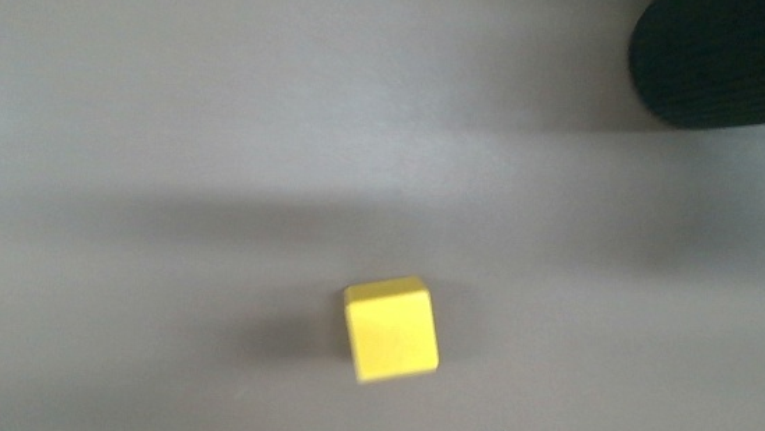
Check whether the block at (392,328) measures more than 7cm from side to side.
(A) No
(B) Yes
(A)
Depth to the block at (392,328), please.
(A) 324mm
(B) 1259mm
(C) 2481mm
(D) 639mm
(A)
